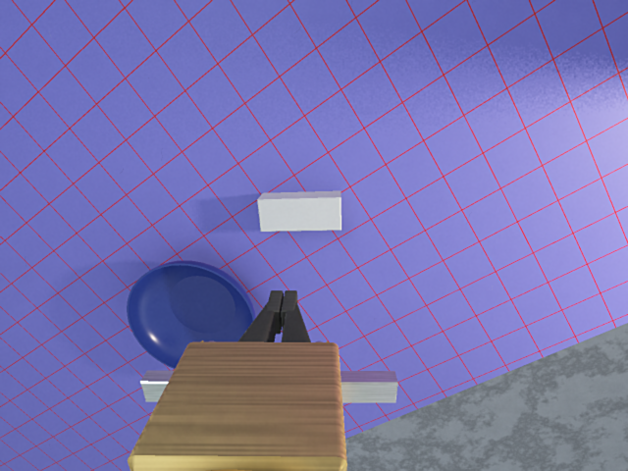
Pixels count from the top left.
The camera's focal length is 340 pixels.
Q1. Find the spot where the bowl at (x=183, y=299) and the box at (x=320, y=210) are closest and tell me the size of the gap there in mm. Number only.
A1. 51

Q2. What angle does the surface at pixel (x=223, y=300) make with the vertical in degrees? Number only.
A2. 90

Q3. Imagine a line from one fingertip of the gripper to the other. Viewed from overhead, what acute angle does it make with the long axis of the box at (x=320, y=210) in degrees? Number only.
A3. 2

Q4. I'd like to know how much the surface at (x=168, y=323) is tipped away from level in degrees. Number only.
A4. 30

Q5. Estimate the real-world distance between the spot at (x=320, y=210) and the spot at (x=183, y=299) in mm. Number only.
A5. 171

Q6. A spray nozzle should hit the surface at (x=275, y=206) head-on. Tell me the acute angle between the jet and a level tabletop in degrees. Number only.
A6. 90

